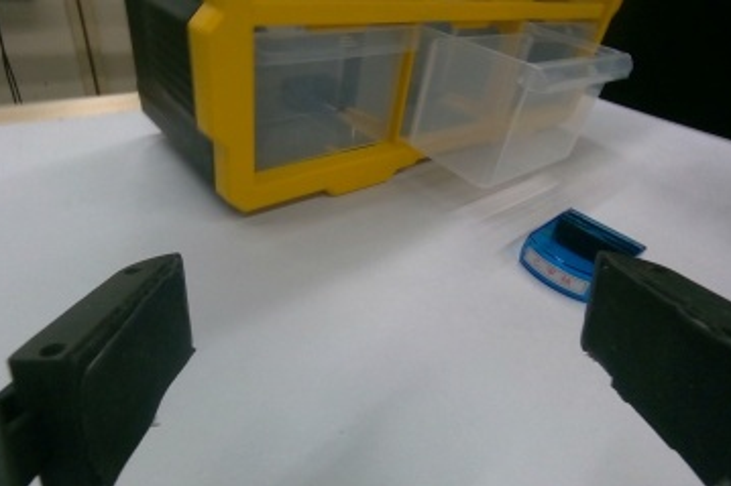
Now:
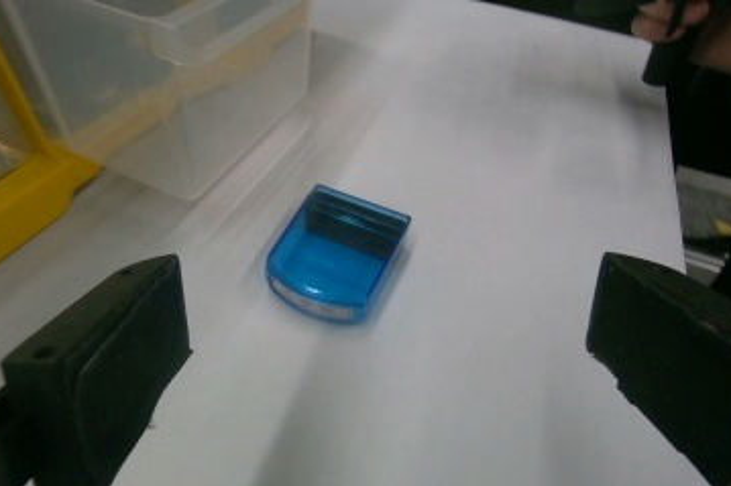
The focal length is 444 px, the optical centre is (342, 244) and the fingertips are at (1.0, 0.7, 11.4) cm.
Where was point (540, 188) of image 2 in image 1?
out of view
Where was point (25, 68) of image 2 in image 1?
[412, 91]
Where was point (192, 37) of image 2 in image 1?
[548, 77]
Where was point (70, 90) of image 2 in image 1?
[436, 106]
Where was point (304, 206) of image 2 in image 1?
[555, 219]
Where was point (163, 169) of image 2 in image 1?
[470, 168]
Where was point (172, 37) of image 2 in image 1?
[537, 75]
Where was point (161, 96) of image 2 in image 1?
[493, 125]
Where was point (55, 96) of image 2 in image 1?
[422, 111]
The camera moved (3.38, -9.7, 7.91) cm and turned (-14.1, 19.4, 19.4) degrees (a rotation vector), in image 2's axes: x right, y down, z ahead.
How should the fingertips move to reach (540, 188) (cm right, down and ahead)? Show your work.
Match in image 1: out of view, so can't triangulate
Estimated depth ~ 26.8 cm
Right of the camera = (x - centre x) * depth / focal length = (540 - 342) * 26.8 / 444 = 12.0 cm
Down from the camera = (y - centre y) * depth / focal length = (188 - 244) * 26.8 / 444 = -3.4 cm
Offset = (right, down, depth) - fingertips = (12.0, -3.4, 26.8) - (1.0, 0.7, 11.4) = (11.0, -4.1, 15.4) cm
Between the fingers? no
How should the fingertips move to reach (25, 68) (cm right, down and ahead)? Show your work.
Match in image 1: (412, 91)
Lens distortion: small
With the camera's turn undone = (412, 91) rotated by (14.1, -19.4, -19.4) degrees = (176, -41)
Disparity in x = 176 - 25 = 151 px
Pixels from centre = 176 - 342 = -166 px
Depth = (focal length * move right - pixels from centre * move ahead) / disparity = (444 * 3.38 - (-166) * 7.91) / 151 = (1500.72 - (-1313.06)) / 151 = 2813.78 / 151 = 18.6 cm
Right of the camera ~ -13.5 cm
Down from the camera ~ -7.5 cm
Offset = (right, down, depth) - fingertips = (-13.5, -7.5, 18.6) - (1.0, 0.7, 11.4) = (-14.5, -8.2, 7.2) cm
Between the fingers? no
